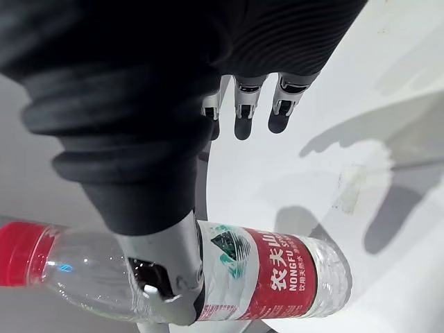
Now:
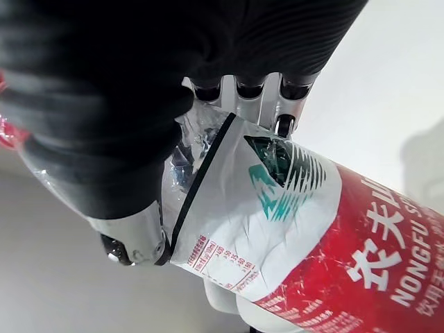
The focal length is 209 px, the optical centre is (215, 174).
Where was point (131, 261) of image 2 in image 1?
on the gripper
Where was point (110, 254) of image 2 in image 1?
on the gripper
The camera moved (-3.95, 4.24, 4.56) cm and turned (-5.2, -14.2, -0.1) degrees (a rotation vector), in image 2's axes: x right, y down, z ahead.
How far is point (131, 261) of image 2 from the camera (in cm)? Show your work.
In image 1: it moves with the camera, so can't triangulate
Depth ≈ 8.1 cm
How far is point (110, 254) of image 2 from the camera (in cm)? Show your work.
In image 1: it moves with the camera, so can't triangulate
Depth ≈ 7.6 cm
